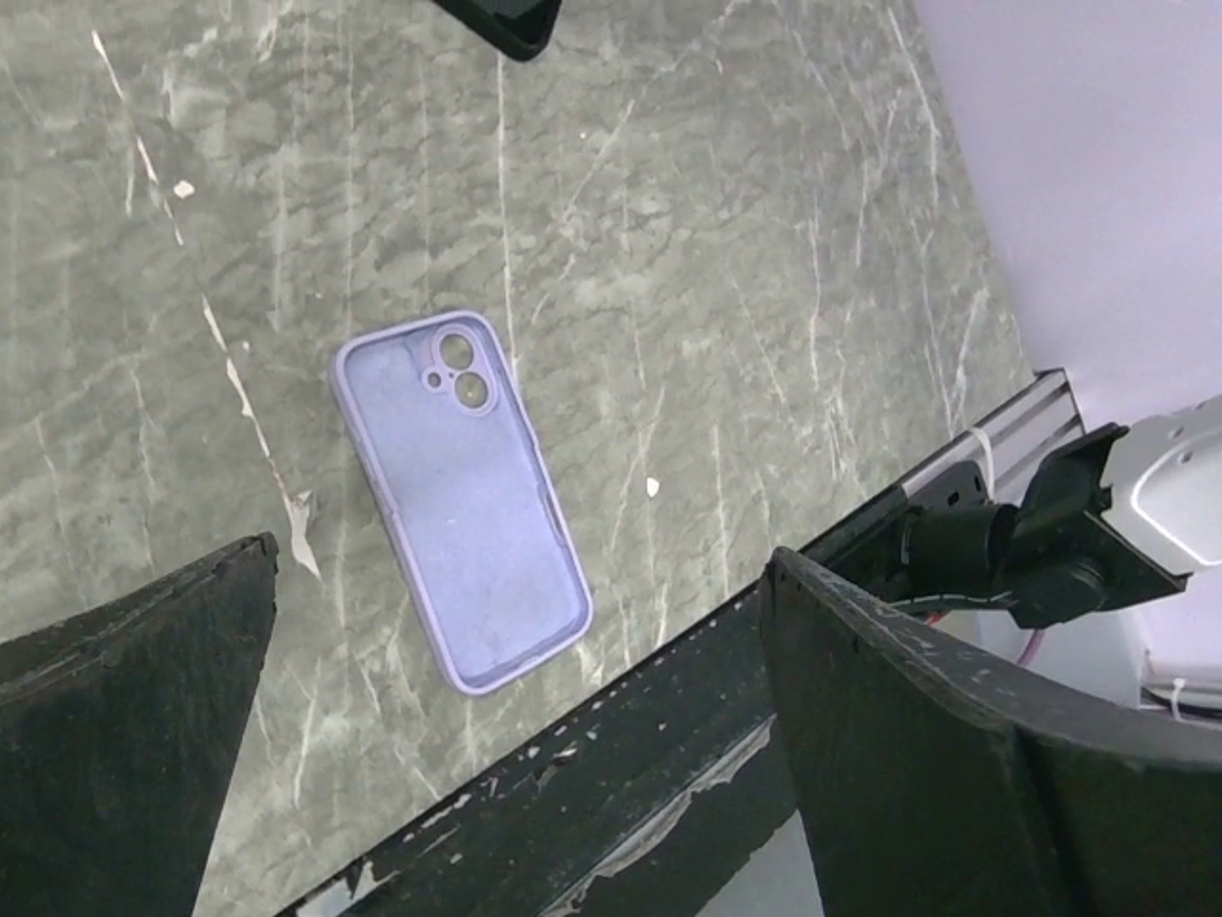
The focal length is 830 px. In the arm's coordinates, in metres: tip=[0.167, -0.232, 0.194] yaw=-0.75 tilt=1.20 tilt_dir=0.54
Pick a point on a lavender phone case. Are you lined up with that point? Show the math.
Lavender phone case: pixel (463, 497)
Spot straight below the gripper: (234, 602)
Gap right in the image ≈ 0.088 m
Gap up in the image ≈ 0.046 m
Image right, in the arm's axes = (cos(yaw), sin(yaw)) = (cos(-0.75), sin(-0.75)) = (0.732, -0.682)
Image up, in the arm's axes = (-sin(yaw), cos(yaw)) = (0.682, 0.732)
Move = gap right · image right + gap up · image up = 0.088 · (0.732, -0.682) + 0.046 · (0.682, 0.732) = (0.096, -0.026) m
Target = tip + move = (0.167, -0.232) + (0.096, -0.026) = (0.263, -0.258) m
Distance to move = √(0.096² + (-0.026)²) = 0.099 m
Lined up (within 0.02 m)? 0.099 ≥ 0.02, so no
